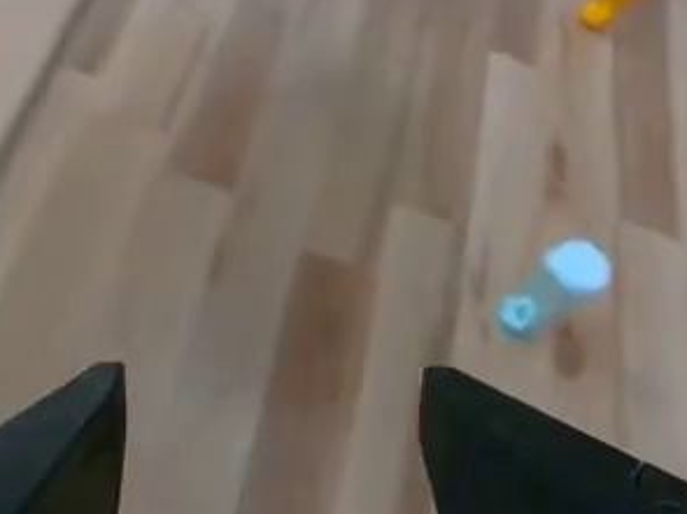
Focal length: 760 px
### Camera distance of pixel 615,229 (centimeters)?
48.0 cm.

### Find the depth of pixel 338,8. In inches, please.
19.6 in.

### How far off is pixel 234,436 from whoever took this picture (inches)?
13.5 in.

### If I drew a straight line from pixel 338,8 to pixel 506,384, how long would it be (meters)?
0.261 m.

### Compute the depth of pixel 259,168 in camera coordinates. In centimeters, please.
41.8 cm.

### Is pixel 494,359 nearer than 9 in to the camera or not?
No.

